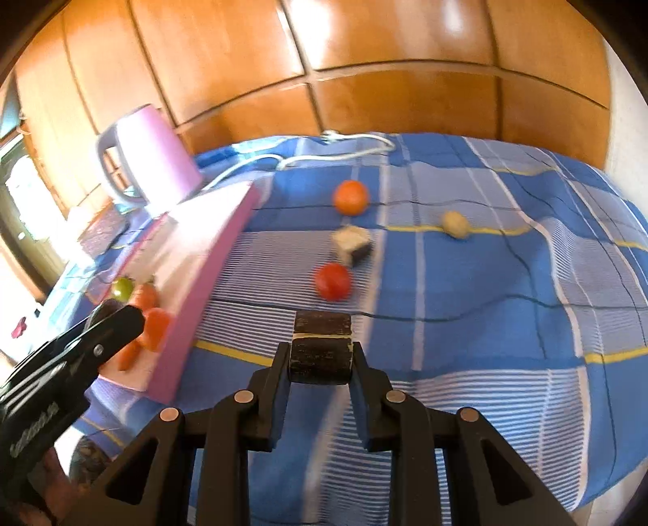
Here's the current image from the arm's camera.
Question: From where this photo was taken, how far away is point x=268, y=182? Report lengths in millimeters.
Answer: 352 millimeters.

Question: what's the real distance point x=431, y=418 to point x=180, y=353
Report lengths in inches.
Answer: 6.9 inches.

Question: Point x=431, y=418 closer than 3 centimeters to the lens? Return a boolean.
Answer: False

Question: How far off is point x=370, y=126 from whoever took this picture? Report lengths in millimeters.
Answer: 430 millimeters.

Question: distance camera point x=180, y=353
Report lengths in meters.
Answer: 0.168 meters.

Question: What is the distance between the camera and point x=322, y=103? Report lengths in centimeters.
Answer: 41.4 centimeters.

